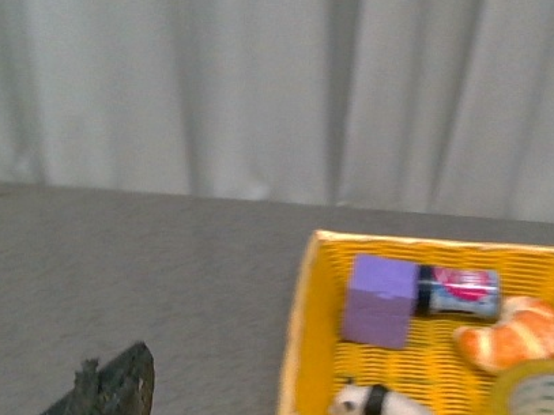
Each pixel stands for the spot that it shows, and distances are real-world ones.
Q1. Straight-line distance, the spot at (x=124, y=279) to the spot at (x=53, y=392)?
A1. approximately 158 mm

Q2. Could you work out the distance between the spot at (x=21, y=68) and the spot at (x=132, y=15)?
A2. approximately 177 mm

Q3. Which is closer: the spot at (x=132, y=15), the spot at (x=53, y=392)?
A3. the spot at (x=53, y=392)

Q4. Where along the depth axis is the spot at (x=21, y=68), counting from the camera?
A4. approximately 720 mm

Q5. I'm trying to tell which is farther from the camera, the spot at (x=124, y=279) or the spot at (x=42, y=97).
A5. the spot at (x=42, y=97)

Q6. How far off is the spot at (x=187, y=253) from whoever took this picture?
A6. approximately 628 mm

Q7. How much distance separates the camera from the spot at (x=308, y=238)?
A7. approximately 659 mm

